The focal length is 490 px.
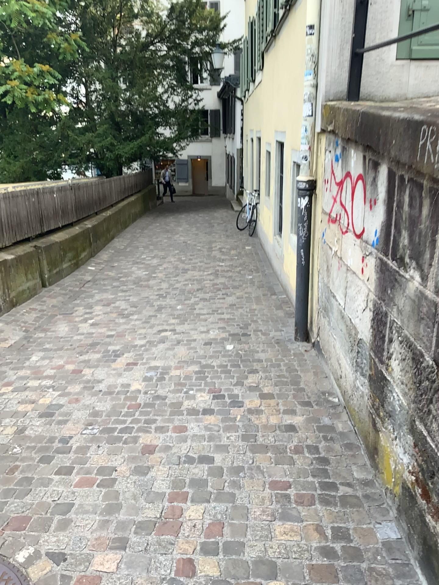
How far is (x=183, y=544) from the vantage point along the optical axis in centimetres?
198

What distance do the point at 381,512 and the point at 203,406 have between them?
4.36ft

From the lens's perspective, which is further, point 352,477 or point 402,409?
point 352,477

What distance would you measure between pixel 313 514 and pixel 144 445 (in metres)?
1.02

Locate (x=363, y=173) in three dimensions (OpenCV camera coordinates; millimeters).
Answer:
(756, -587, 2541)

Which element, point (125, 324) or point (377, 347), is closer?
point (377, 347)

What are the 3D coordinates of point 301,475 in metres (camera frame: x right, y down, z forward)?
(0.41, 0.94, 2.42)

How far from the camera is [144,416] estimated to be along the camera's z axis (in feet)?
10.0

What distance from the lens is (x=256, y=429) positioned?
9.34 feet

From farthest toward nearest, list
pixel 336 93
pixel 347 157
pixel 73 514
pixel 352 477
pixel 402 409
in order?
1. pixel 336 93
2. pixel 347 157
3. pixel 352 477
4. pixel 73 514
5. pixel 402 409

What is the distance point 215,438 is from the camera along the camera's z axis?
9.06 ft

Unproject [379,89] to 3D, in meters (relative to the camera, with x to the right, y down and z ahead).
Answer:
(1.13, -1.38, 3.42)

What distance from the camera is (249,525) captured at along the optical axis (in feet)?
6.80

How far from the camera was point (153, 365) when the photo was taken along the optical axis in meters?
3.84

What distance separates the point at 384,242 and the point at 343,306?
96cm

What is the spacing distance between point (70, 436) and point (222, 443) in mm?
884

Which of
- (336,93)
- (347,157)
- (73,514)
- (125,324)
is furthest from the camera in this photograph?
(125,324)

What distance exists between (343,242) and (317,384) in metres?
1.00

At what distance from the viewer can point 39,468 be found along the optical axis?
253 centimetres

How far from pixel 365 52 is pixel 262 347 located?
235 cm

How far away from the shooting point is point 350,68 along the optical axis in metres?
3.40

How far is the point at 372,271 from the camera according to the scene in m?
2.43

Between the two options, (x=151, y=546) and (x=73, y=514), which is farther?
(x=73, y=514)
